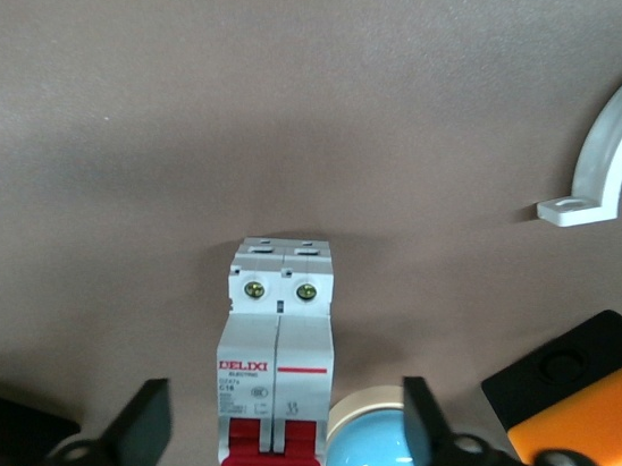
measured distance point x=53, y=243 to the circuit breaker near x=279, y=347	12 cm.
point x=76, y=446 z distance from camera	11 cm.
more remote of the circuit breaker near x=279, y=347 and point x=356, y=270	Point x=356, y=270.
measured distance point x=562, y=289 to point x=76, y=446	19 cm.
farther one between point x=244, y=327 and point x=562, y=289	Point x=562, y=289.
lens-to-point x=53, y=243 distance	19 cm.
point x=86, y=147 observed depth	18 cm.
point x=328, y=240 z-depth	19 cm.
